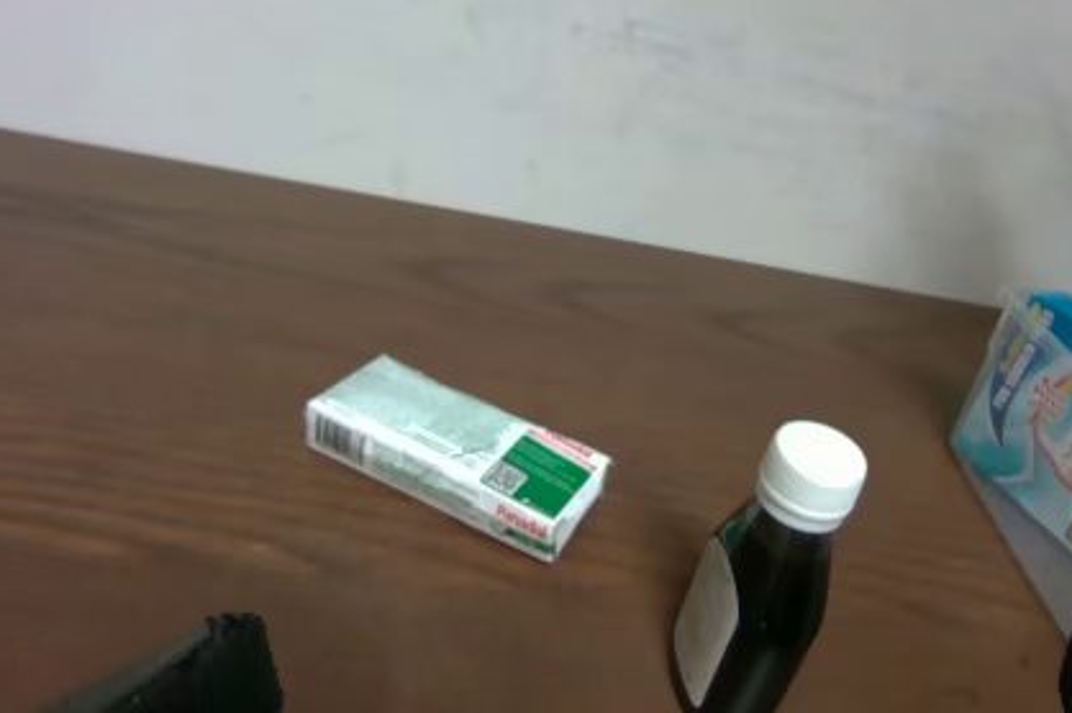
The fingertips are 17.5 centimeters off the table.
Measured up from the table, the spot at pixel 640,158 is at 6.7 centimeters.
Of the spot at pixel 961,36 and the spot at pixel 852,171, the spot at pixel 852,171 is lower.
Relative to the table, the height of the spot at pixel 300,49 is 9.4 centimeters.
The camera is 25.1 centimeters above the table.
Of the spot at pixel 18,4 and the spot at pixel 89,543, the spot at pixel 89,543 is lower.
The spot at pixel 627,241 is 0.0 centimeters above the table.
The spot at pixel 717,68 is 13.9 centimeters above the table.
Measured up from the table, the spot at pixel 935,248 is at 4.3 centimeters.
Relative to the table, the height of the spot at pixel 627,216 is 2.2 centimeters.
